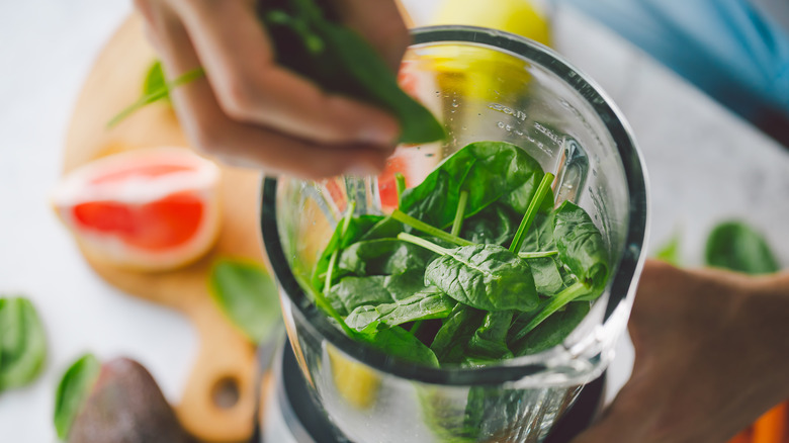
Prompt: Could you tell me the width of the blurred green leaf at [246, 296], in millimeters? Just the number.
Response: 36

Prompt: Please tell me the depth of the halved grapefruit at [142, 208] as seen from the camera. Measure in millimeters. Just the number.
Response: 612

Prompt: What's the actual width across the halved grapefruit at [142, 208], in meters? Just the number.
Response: 0.106

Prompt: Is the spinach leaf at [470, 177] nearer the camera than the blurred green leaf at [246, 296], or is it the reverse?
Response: spinach leaf

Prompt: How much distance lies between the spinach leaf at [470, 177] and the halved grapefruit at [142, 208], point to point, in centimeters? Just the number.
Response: 30.5

